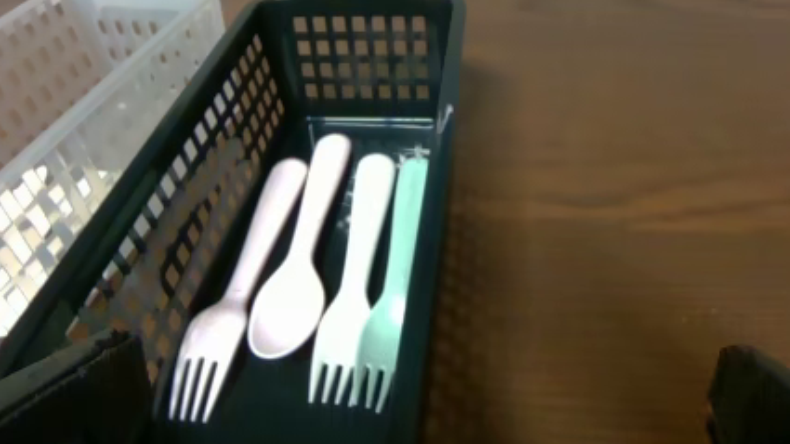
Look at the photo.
* **sideways alignment to the black basket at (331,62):** 59 millimeters left
* **the black basket z distance from camera:** 375 millimeters
